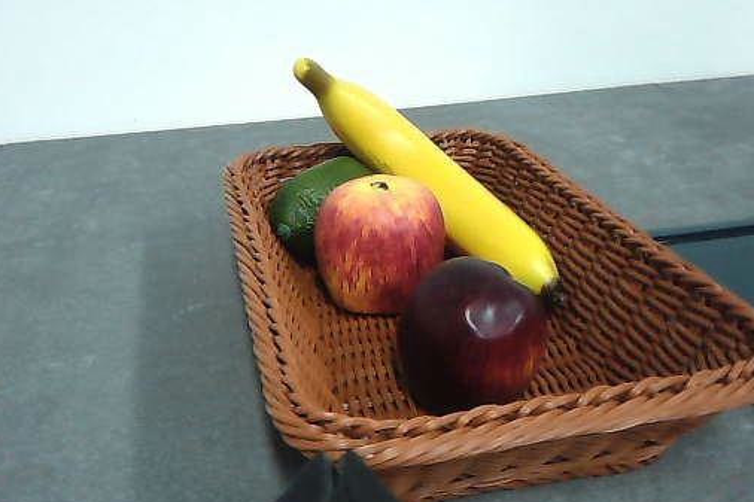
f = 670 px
Q1. If the camera were focused on the plum, would switching to the green fruit @ column 310, row 197 mean focusing nearer?
A1. no

Q2. From the wrist camera's view, if the gripper slides left, is it moving toward or away from the plum?
A2. away from

Q3. In OpenGL-style texture coordinates with v = 0 at the bottom of the image, which has the greater v, the plum or the green fruit @ column 310, row 197?
A3. the green fruit

Q4. To swap the green fruit @ column 310, row 197 and the plum, which way should someone at the camera slide the plum, right or left?
A4. left

Q5. Suppose someone at the camera is told the green fruit @ column 310, row 197 is leftward of the banana. Were they told the truth?
A5. yes

